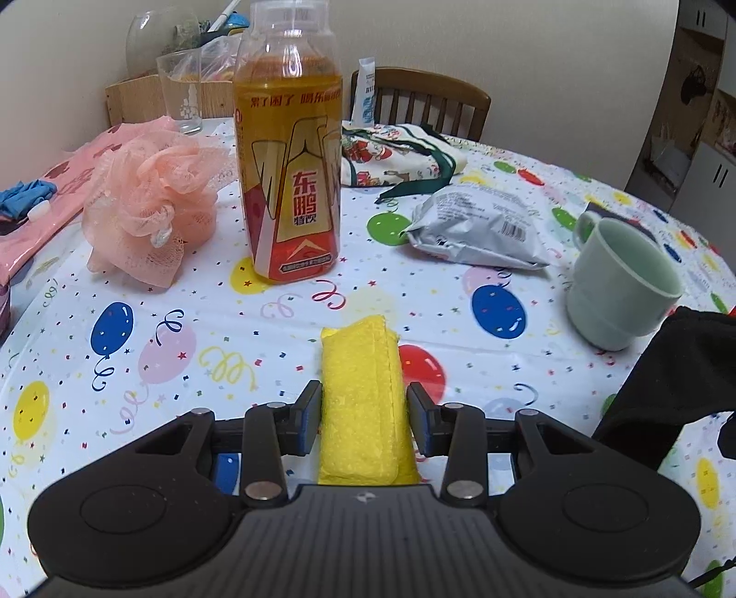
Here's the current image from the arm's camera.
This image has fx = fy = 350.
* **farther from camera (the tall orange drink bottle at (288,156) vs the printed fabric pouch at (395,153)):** the printed fabric pouch
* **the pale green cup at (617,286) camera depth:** 176 mm
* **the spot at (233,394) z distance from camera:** 172 mm
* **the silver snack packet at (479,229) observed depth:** 252 mm
